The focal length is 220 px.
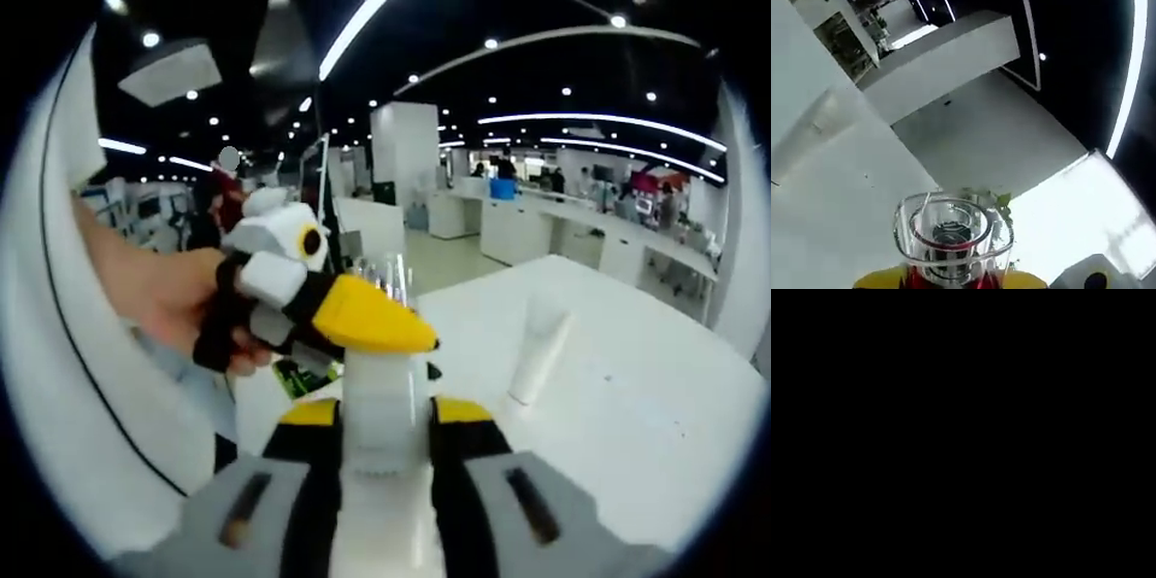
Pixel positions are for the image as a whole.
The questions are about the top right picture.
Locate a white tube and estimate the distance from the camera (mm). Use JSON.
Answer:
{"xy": [799, 141], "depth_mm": 200}

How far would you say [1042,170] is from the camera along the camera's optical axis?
8.499 ft

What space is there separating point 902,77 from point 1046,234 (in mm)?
2494

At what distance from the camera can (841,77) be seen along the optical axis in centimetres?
76.5

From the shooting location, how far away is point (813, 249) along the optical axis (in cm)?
24.3

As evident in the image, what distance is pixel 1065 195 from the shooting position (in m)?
2.350

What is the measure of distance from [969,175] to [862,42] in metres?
2.049

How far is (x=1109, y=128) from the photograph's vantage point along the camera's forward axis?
2.303 metres

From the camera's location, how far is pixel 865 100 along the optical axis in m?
0.967

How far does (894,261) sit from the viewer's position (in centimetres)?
44.5

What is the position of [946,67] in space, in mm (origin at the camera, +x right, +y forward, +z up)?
(-205, 2671, 981)

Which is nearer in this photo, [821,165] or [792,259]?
[792,259]

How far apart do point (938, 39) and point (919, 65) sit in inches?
17.05

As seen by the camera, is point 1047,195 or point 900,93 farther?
point 900,93

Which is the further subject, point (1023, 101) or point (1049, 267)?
point (1023, 101)

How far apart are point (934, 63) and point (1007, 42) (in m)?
1.043

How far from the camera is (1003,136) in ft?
9.990

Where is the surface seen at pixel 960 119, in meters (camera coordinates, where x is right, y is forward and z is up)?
(-0.038, 3.428, 0.390)
